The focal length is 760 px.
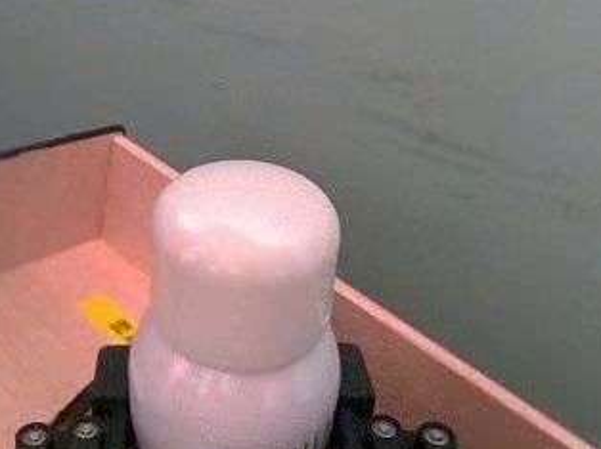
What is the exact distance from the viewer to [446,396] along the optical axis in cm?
24.4

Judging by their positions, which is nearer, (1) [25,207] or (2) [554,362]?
(1) [25,207]

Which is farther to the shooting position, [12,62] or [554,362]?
[12,62]

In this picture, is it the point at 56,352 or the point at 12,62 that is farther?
the point at 12,62

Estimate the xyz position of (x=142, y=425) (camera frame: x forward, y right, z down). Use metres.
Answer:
(0.144, -0.030, 0.038)

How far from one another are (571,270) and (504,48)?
0.296ft

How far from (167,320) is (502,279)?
221 mm

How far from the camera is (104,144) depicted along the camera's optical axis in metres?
0.315

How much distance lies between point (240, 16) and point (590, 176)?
0.166m

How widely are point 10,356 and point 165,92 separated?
174 mm

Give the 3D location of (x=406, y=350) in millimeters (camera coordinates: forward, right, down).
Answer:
(249, 32, 39)

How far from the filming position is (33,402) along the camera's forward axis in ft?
0.840

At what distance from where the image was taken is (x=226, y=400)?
5.33 inches

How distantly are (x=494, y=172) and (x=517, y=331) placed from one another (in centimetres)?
6.9

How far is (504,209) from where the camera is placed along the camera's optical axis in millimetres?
317

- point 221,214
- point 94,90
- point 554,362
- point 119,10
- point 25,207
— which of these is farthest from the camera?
point 94,90

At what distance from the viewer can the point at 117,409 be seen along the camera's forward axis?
147 millimetres

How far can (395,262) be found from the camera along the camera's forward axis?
0.354 m

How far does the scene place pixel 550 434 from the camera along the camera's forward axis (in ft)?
0.742

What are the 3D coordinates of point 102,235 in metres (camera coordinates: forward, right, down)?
(0.343, -0.092, 0.006)

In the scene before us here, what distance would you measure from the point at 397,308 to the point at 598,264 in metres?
0.092

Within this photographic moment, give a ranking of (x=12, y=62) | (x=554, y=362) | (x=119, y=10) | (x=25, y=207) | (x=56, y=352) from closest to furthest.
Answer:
(x=56, y=352)
(x=25, y=207)
(x=554, y=362)
(x=119, y=10)
(x=12, y=62)

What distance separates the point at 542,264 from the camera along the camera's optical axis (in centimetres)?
31.7
